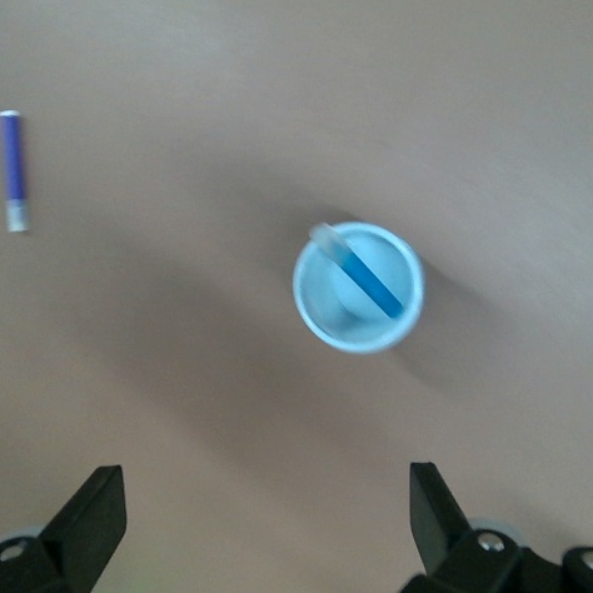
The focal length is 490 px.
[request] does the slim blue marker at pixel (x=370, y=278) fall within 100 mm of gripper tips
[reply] No
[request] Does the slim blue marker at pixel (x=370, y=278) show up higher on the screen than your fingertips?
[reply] Yes
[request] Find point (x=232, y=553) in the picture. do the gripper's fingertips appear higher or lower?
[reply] Higher
